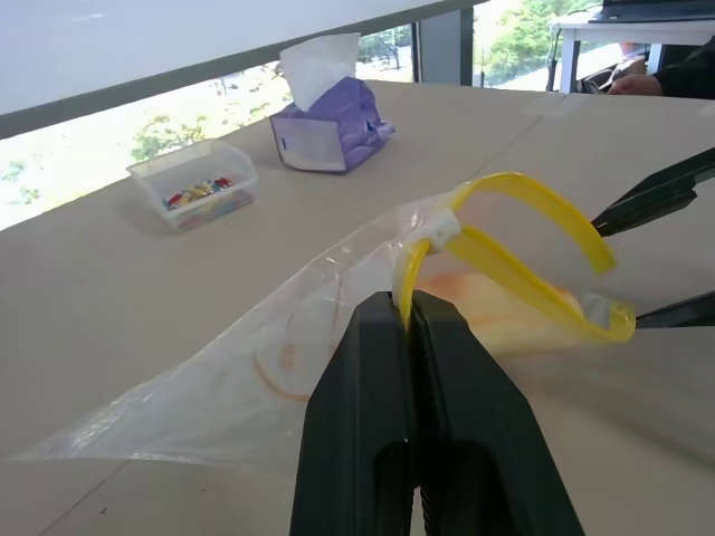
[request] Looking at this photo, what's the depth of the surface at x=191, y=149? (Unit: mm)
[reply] 475mm
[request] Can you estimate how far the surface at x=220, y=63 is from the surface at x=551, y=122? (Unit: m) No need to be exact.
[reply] 0.54m
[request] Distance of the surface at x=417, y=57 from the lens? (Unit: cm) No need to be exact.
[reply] 130cm
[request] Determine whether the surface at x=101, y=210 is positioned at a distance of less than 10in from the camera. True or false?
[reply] false
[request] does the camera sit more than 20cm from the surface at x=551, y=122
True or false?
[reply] true
